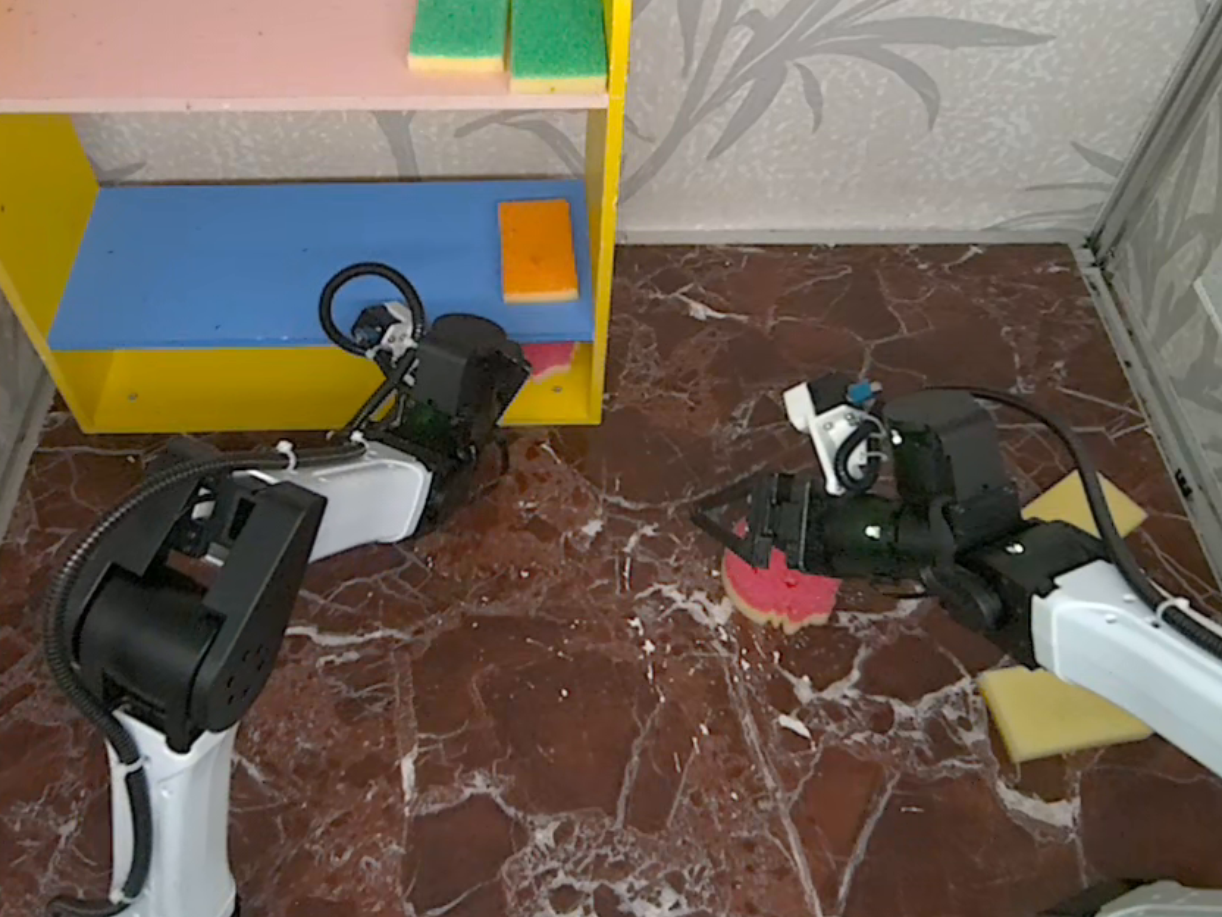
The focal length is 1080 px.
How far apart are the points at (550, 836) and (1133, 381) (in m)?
0.76
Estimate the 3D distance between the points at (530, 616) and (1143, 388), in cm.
69.8
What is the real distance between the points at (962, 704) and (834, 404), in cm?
31.2
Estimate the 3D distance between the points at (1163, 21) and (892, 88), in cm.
26.1
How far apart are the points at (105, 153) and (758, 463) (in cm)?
77.2
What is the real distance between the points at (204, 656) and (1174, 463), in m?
0.97
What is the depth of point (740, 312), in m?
1.18
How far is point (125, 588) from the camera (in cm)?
54.3
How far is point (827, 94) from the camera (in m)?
1.14
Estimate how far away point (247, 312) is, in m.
0.98
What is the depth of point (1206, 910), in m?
0.57
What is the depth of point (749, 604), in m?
0.94
